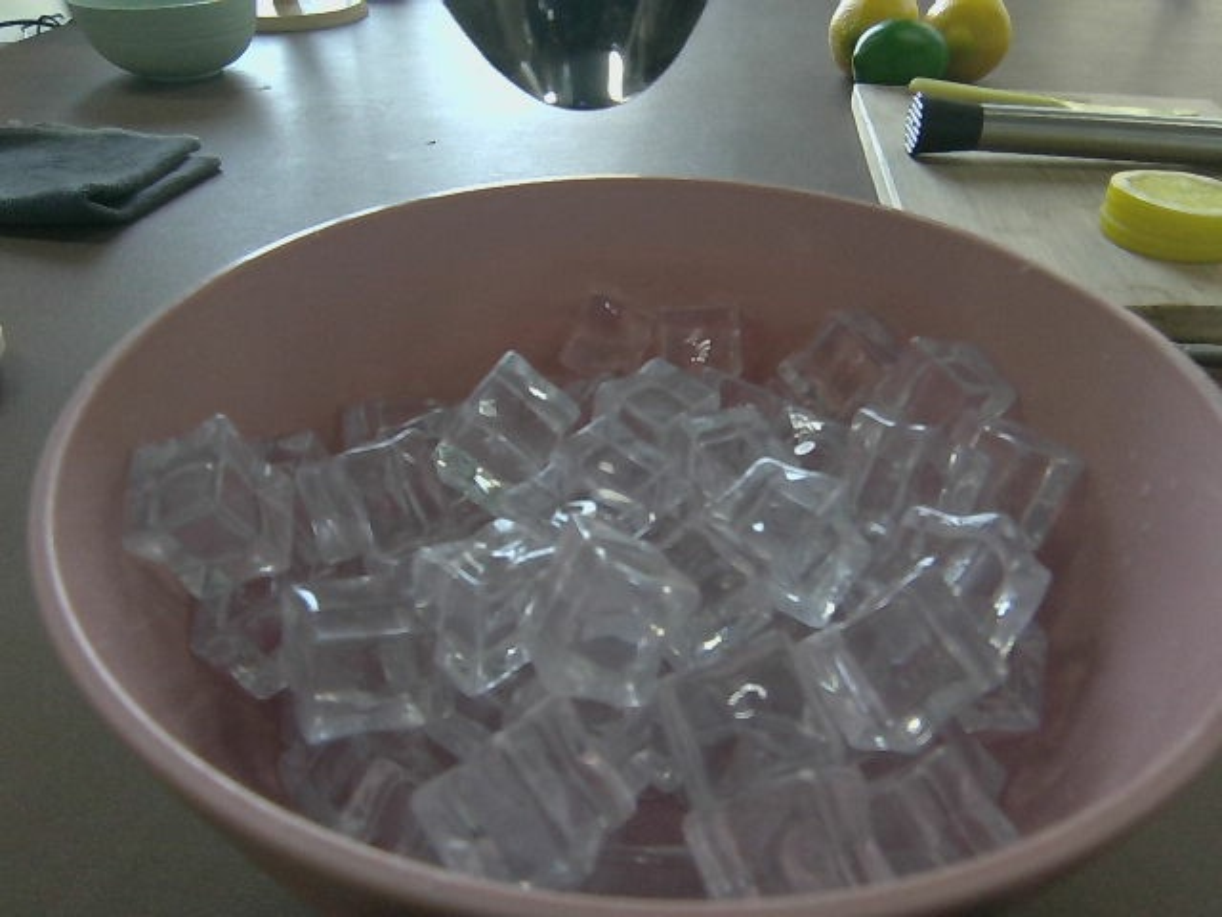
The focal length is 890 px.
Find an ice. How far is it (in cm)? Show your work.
Location: (795, 835)
Endpoints: (699, 868), (867, 818)
Apparent size = sqrt((867 - 699)^2 + (868 - 818)^2) = 175 px
Real size ≈ 2.7 cm
Distance = focal length * real size / apparent size = 890 * 2.7 / 175 = 13.7 cm
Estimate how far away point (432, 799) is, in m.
0.14
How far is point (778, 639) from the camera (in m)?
0.16
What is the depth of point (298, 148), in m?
0.55
